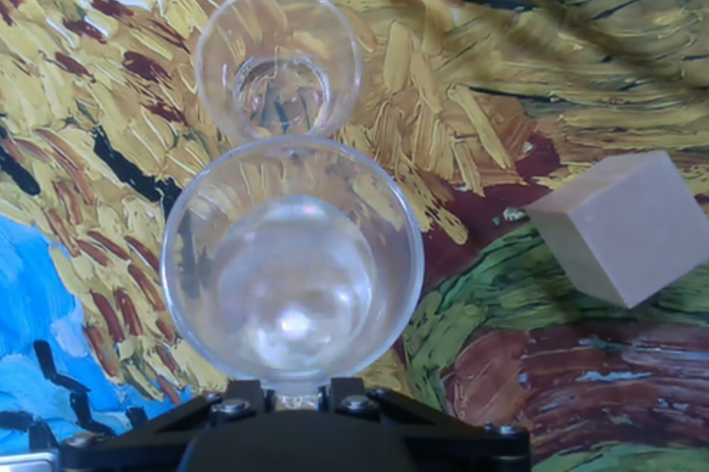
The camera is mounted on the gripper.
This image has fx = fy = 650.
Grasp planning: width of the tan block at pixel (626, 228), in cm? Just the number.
7.9
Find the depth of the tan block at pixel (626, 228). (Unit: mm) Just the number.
327
